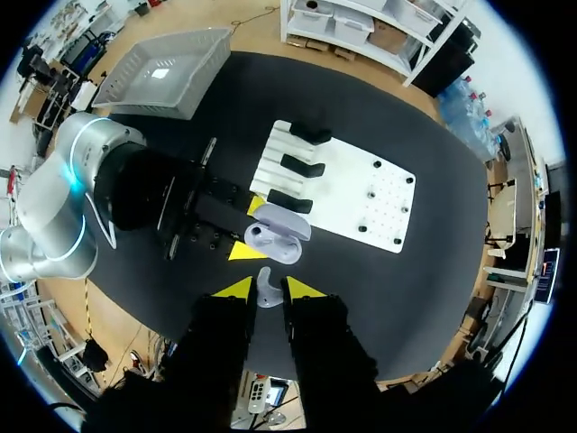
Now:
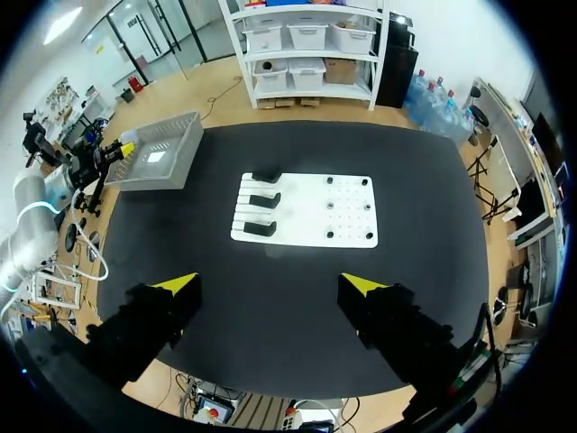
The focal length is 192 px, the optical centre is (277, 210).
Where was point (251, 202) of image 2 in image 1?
[282, 162]
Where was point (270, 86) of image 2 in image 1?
[306, 24]
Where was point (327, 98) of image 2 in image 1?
[364, 57]
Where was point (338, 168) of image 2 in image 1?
[384, 151]
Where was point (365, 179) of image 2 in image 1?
[411, 178]
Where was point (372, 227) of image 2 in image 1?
[402, 232]
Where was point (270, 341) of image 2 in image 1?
[270, 326]
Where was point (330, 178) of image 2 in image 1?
[378, 162]
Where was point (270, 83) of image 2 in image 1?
[308, 22]
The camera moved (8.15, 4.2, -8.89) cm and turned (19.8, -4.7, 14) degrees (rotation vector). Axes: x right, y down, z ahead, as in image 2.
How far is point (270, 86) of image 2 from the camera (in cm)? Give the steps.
Same point in image 1: (306, 24)
Lens distortion: too large to triangulate
Depth by eye ≈ 144.5 cm
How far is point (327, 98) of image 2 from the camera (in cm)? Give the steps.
Same point in image 1: (364, 57)
Lens distortion: too large to triangulate
Depth by eye ≈ 161.0 cm
